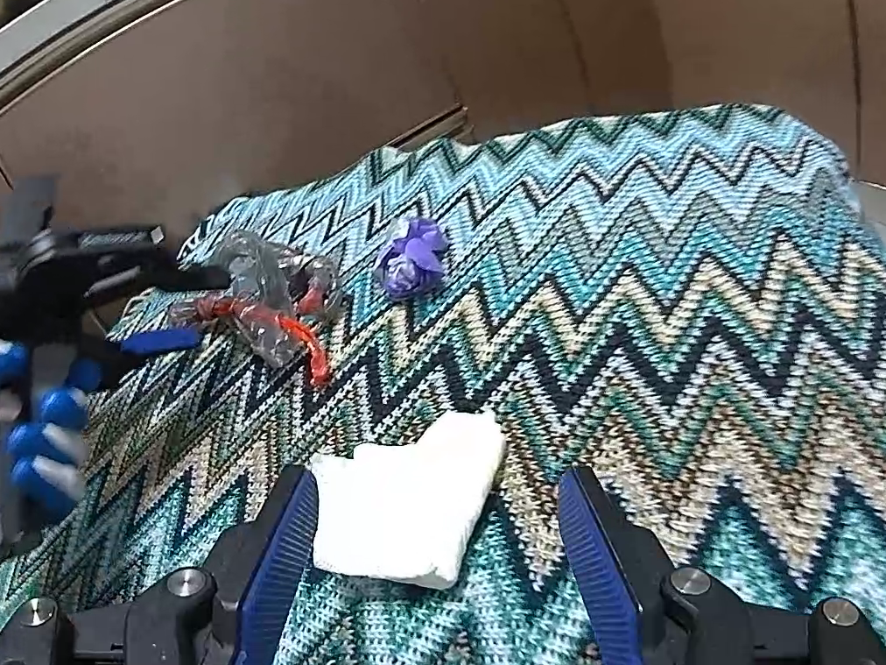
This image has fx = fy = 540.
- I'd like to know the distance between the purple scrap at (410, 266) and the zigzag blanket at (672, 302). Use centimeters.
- 13.7 cm
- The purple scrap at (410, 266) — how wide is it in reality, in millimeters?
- 36 mm
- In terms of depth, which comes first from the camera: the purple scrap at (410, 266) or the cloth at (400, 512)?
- the cloth
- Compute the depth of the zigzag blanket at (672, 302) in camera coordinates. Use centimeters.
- 23.3 cm
